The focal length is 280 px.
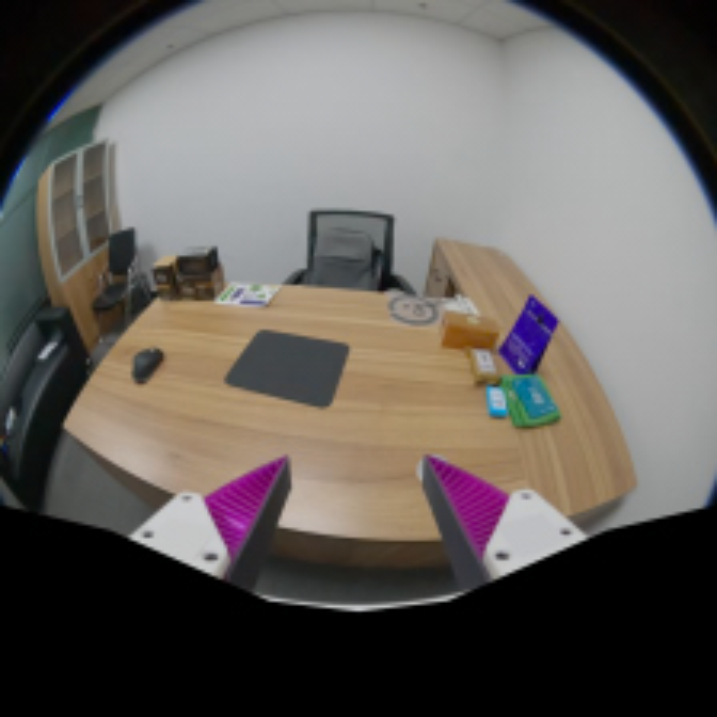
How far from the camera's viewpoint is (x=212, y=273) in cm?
78.6

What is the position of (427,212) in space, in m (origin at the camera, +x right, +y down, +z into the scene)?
(0.469, -0.989, 1.703)

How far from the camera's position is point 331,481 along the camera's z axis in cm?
44.7

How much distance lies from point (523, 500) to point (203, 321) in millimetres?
869

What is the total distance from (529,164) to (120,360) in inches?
81.10

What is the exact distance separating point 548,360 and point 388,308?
54.8cm

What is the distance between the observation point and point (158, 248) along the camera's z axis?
6.196 ft

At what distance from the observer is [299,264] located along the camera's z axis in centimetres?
201.6

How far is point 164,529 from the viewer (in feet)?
0.21

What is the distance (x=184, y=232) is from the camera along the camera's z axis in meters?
1.82

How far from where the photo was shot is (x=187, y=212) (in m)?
1.71

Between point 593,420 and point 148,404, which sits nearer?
point 148,404

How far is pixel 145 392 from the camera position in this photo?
1.745 feet

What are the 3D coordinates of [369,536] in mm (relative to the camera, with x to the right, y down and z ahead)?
(17, 284, 378)

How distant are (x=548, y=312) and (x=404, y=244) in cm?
147.4

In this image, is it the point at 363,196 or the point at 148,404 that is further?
the point at 363,196

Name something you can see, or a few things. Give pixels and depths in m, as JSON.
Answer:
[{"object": "purple box", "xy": [529, 328], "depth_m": 0.637}, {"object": "black office chair", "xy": [347, 248], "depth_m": 1.214}, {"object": "small white mouse", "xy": [145, 363], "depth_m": 0.552}, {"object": "teal box", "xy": [523, 398], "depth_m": 0.571}, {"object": "dark grey mouse mat", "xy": [283, 366], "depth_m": 0.637}, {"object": "wooden desk", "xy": [353, 417], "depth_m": 0.553}]

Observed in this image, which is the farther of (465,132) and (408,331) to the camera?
(465,132)
